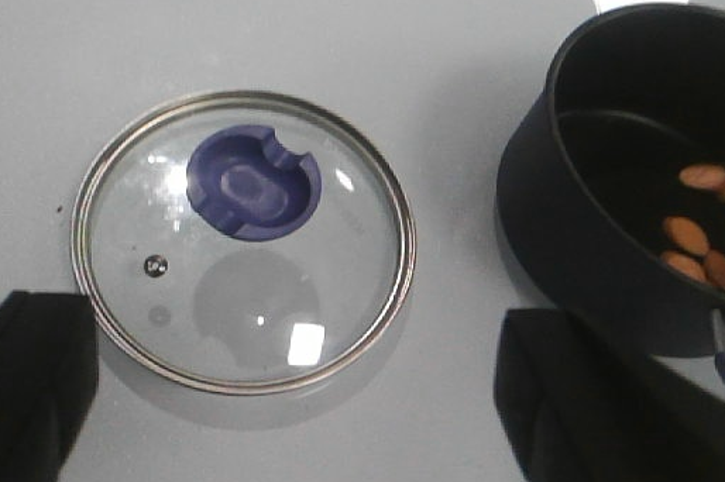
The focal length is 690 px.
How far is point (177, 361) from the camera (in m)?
0.323
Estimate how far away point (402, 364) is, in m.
0.337
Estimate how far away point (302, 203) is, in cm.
31.0
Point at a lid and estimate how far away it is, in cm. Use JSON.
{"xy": [244, 233], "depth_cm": 29.7}
